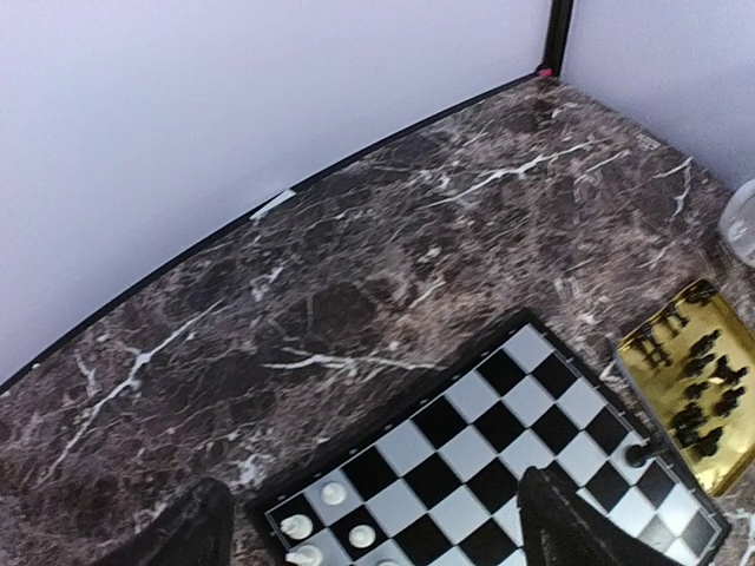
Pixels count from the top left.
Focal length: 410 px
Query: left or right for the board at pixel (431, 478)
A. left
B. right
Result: B. right
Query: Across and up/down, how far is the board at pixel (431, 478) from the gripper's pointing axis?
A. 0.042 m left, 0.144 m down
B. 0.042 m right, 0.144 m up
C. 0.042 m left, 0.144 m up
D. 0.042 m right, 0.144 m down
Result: D. 0.042 m right, 0.144 m down
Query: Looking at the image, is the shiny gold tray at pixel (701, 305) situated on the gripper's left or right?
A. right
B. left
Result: A. right
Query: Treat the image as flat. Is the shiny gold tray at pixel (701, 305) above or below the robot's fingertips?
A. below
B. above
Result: B. above
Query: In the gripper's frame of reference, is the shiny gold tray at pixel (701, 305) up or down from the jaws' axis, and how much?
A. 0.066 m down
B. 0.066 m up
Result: A. 0.066 m down
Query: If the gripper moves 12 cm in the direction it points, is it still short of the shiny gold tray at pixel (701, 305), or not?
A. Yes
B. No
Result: A. Yes
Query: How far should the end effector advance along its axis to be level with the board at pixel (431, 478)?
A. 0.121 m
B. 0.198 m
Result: A. 0.121 m
